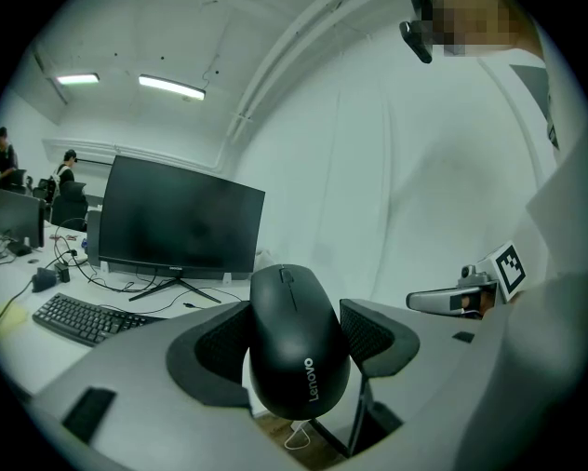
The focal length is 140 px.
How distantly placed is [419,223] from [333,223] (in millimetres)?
330

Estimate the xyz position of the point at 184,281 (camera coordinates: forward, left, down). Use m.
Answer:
(0.500, 0.469, 0.199)

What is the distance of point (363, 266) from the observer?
45.7 cm

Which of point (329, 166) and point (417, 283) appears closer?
point (417, 283)

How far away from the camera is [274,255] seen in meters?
0.946

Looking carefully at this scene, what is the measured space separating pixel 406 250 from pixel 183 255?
723 mm

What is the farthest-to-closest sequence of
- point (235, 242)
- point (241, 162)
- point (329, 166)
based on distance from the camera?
point (241, 162)
point (329, 166)
point (235, 242)

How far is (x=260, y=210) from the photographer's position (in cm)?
58.6

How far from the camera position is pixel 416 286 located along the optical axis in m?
0.311

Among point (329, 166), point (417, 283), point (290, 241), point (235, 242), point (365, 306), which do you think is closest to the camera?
point (365, 306)

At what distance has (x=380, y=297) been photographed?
38.5cm

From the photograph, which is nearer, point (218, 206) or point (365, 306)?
point (365, 306)

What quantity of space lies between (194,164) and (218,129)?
2.986 feet

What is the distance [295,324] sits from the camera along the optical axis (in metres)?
0.081

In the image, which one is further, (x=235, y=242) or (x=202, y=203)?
(x=235, y=242)

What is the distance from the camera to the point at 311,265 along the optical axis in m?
0.661

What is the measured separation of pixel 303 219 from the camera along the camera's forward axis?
76.7 cm

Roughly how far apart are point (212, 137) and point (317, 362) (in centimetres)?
354.0

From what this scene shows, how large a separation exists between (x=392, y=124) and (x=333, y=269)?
65.1cm

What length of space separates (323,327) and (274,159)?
144.7 cm

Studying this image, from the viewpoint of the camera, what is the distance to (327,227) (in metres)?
0.622

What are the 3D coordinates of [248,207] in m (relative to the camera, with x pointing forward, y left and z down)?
(0.551, 0.184, -0.116)

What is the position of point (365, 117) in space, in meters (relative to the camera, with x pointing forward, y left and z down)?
(0.511, -0.340, -0.564)
